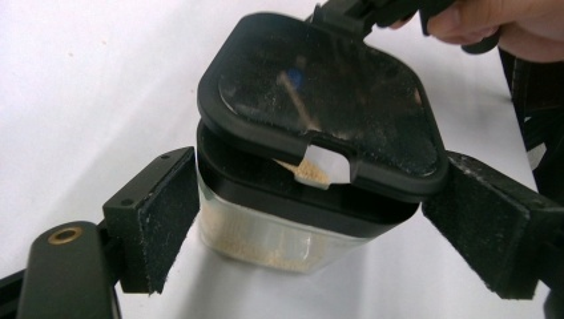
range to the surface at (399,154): 3.2 inches
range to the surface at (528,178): 9.3 inches
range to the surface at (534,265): 2.7 inches
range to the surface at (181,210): 3.4 inches
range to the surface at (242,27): 3.4 inches
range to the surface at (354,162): 3.0 inches
